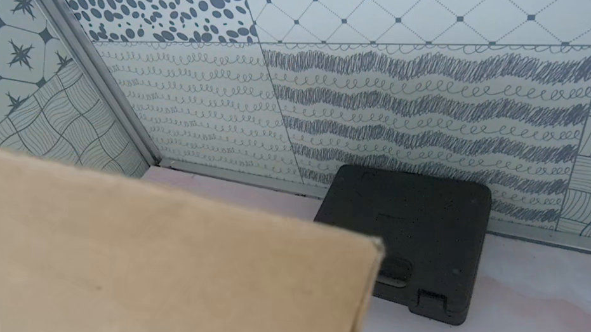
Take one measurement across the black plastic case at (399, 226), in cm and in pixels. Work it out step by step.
Physical size: about 18.3 cm
Endpoints: (384, 298), (411, 173)
Size in the image = sqrt((411 - 384)^2 + (298 - 173)^2) = 128 px
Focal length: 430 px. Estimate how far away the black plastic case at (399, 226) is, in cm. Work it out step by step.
Depth = focal length * physical size / size in the image = 430 * 18.3 / 128 = 61.5 cm
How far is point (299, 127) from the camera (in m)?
0.704
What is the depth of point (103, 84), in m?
0.852
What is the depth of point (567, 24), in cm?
42.2
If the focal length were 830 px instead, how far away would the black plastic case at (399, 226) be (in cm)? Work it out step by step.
Depth = focal length * physical size / size in the image = 830 * 18.3 / 128 = 118.7 cm
